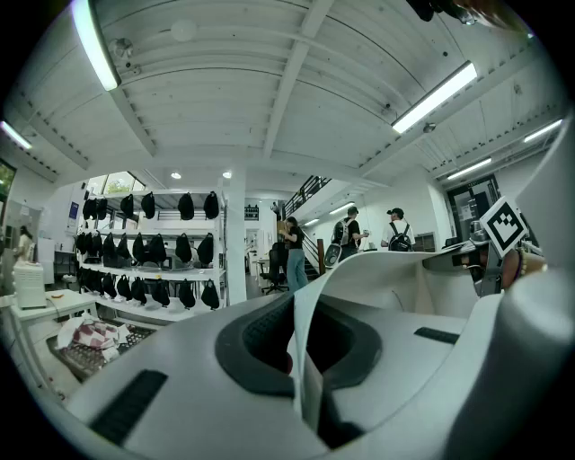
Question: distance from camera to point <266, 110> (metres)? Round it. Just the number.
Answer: 1.33

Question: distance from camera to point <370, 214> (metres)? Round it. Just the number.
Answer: 3.73

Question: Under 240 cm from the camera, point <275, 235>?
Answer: No.

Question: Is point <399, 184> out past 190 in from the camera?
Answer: No.

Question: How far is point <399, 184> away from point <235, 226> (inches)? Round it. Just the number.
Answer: 149

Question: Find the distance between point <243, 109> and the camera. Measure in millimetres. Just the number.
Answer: 1274

